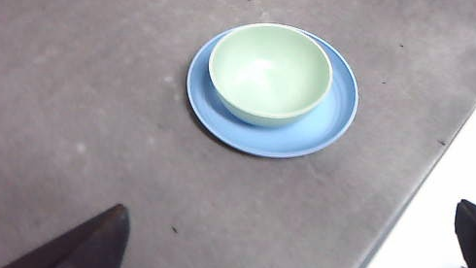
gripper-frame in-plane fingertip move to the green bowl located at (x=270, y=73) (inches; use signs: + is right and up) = (-1.2, -3.2)
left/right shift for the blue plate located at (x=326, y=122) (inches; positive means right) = 1.5
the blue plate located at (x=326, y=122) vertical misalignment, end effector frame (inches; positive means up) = -4.9
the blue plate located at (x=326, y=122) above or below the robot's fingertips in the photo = above
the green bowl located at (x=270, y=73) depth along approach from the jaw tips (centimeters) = 42.6
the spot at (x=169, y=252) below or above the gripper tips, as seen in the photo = below
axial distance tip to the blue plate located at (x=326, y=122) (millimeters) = 370
